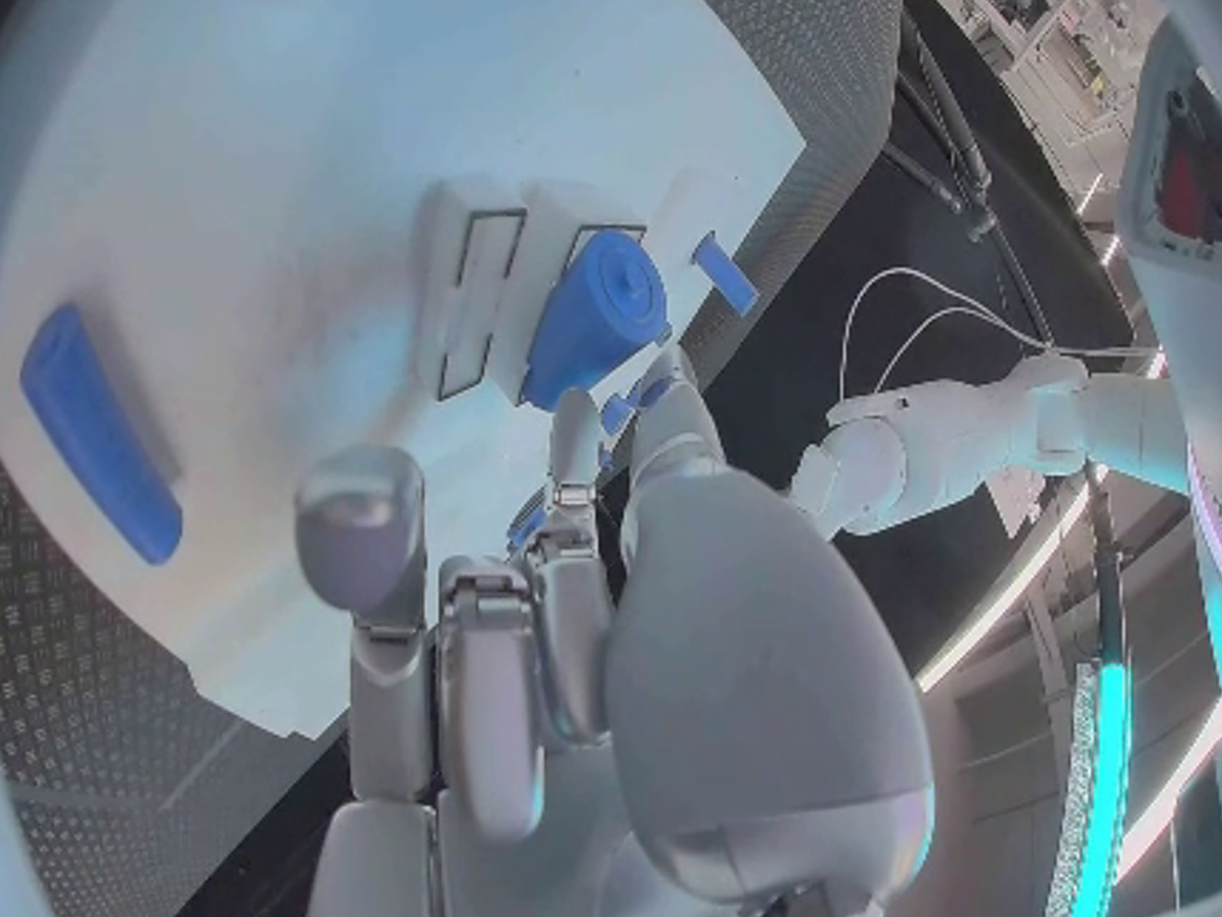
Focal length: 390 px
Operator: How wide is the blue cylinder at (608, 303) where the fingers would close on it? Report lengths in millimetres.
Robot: 30 millimetres
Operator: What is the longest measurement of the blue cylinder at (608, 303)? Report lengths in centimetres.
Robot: 5.9 centimetres
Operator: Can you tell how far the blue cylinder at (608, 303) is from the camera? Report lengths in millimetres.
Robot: 111 millimetres
